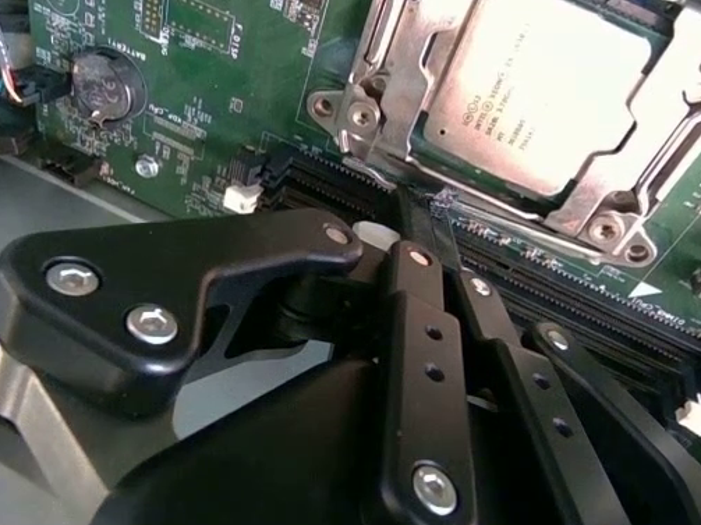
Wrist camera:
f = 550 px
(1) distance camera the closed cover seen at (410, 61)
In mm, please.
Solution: Roughly 130 mm.
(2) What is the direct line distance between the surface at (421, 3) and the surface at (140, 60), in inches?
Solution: Roughly 3.5 in.
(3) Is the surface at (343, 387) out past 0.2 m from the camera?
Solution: No.
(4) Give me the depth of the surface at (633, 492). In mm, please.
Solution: Roughly 92 mm.
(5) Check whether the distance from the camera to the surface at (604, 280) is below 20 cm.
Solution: Yes.
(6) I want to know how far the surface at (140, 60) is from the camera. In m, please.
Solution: Roughly 0.164 m.
